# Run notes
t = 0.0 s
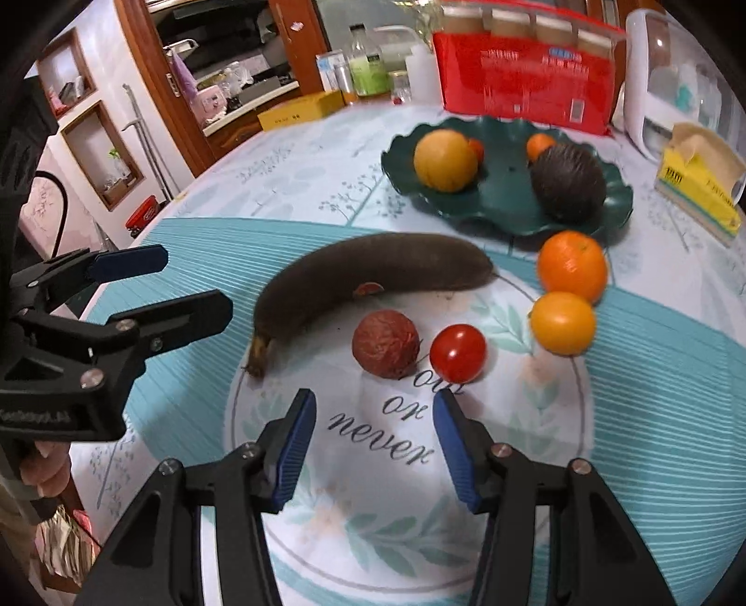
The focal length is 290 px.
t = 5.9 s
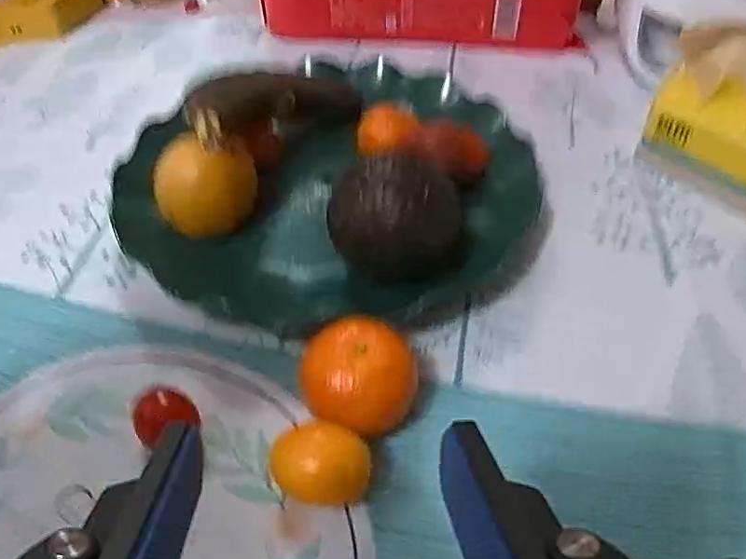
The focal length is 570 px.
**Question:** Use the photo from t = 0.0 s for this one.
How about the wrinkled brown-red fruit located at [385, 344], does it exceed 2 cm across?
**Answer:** yes

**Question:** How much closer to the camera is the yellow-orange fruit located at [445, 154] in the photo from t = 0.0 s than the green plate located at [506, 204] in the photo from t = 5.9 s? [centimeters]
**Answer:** 10.3 cm

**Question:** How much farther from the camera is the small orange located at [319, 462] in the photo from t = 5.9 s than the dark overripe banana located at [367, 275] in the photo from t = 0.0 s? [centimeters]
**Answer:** 3.4 cm

